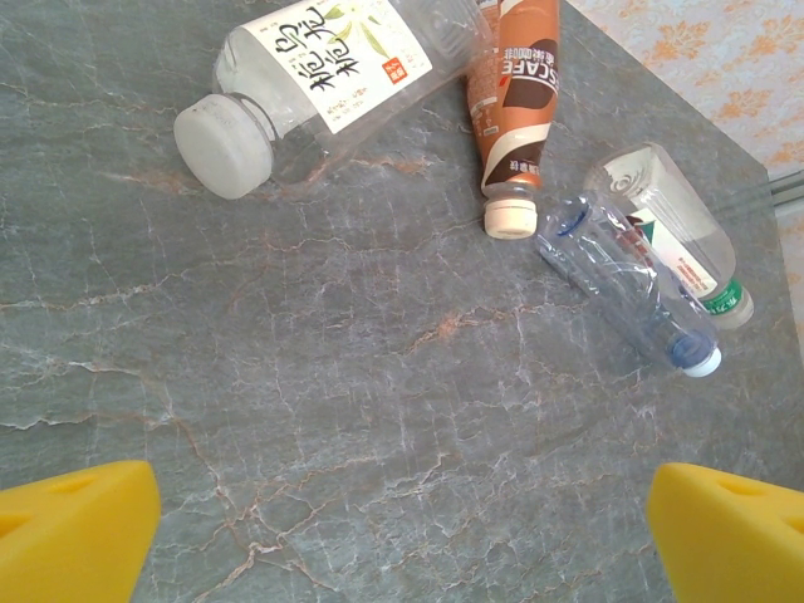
To grasp the cream cap at [511, 219], what opening width is needed, in inches? Reply in plain English.
Answer: I'd put it at 1.2 inches.
How far is it from the cream cap at [511, 219] over to the white-labelled bottle at [660, 201], in inches? Reply in plain English.
Answer: approx 4.7 inches
So how far away from us is the white-labelled bottle at [660, 201] in this picture, in inches? Reply in plain English.
Answer: 13.4 inches or so.
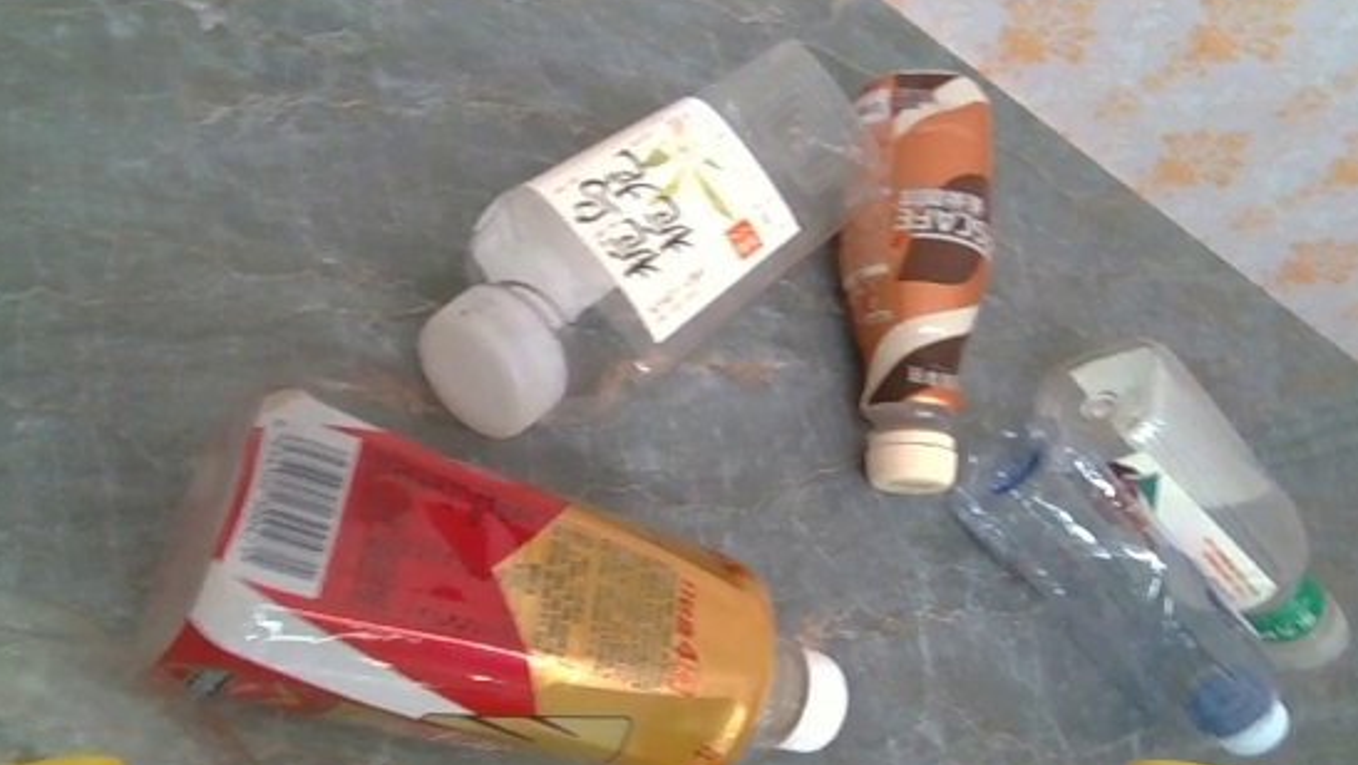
To grasp the white-labelled bottle at [666, 224], what opening width is needed, in inches? Reply in plain English.
Answer: I'd put it at 2.6 inches.
So how far away from us is the white-labelled bottle at [666, 224] in this picture, in inches? Reply in plain English.
Answer: 11.4 inches or so.
